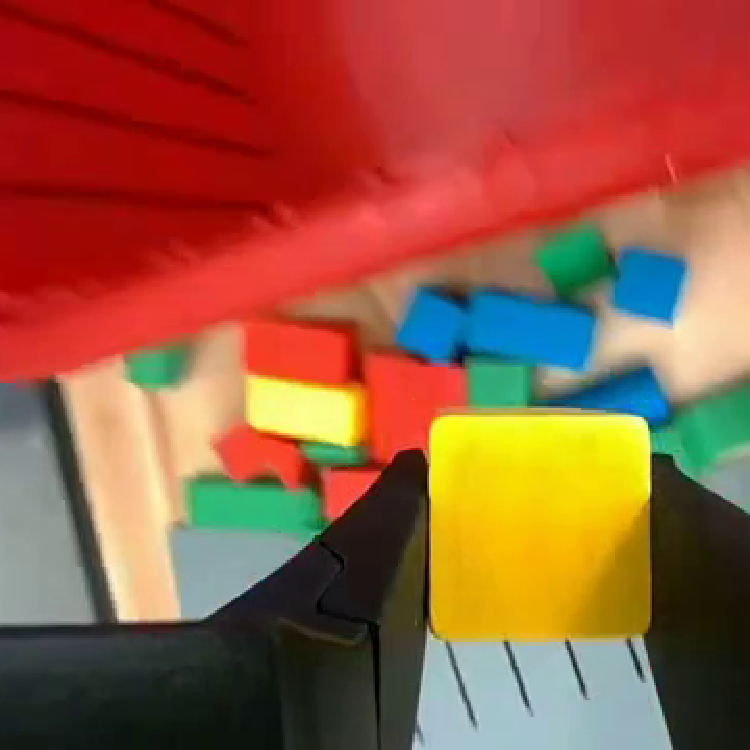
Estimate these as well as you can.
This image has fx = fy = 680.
The small yellow block at (x=294, y=409) has a width of 3.0 centimetres.
